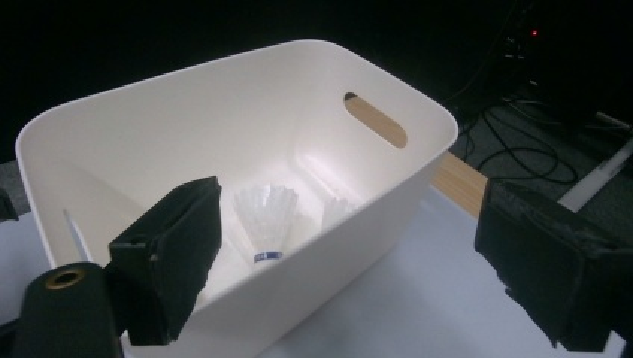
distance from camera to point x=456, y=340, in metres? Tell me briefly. Point x=456, y=340 is at a depth of 0.274 m.
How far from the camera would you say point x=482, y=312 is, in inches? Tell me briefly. From where the picture was taken, point x=482, y=312 is about 11.5 in away.
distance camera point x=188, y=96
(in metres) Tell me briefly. From where the picture was taken, point x=188, y=96 is about 0.272 m away.
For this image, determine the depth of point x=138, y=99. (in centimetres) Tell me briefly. Looking through the camera, point x=138, y=99 is about 24.5 cm away.
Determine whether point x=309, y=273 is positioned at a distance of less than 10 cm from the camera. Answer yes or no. no
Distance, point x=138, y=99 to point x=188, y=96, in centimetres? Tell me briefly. The straight-line distance between point x=138, y=99 and point x=188, y=96 is 4.0 cm.
